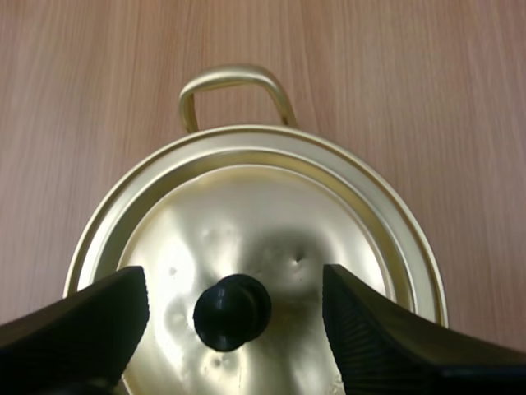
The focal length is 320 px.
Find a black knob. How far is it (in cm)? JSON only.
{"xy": [233, 309], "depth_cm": 11.0}
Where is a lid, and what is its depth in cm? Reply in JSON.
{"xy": [267, 203], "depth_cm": 14.8}
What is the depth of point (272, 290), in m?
0.138
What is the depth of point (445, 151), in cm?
20.7
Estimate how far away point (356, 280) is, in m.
0.098
